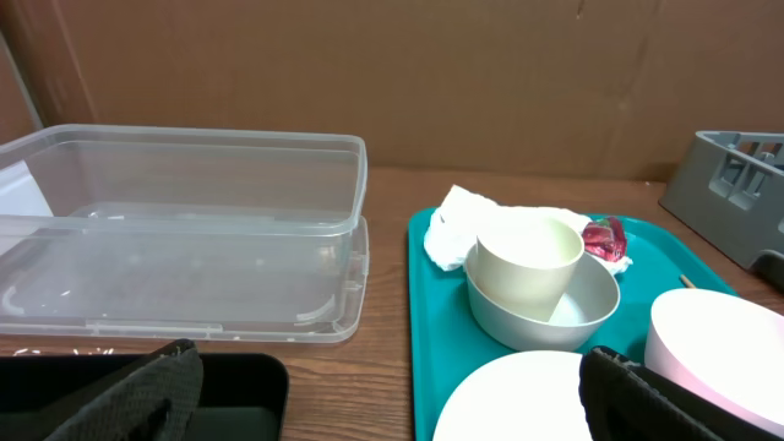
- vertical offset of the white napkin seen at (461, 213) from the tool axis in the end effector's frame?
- 11.5 cm down
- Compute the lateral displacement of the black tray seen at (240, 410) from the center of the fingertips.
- 9.6 cm left
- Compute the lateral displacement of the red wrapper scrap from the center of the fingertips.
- 21.4 cm right
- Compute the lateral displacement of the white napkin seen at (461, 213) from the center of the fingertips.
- 7.5 cm right
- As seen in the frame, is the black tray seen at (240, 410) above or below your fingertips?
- below
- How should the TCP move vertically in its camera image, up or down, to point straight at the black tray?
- down
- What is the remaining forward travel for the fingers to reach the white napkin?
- 33.0 cm
